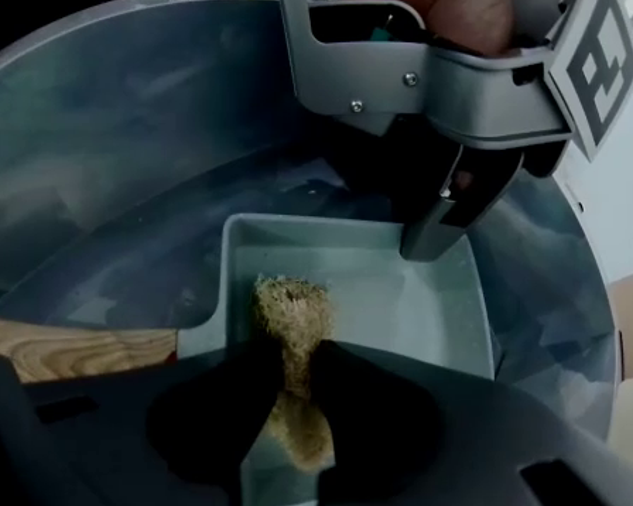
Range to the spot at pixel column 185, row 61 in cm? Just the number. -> 6.8
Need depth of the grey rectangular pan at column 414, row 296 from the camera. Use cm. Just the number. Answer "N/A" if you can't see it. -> 17.8
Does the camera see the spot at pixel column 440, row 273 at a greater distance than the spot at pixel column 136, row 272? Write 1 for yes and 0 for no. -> 1
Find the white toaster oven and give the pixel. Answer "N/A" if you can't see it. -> N/A
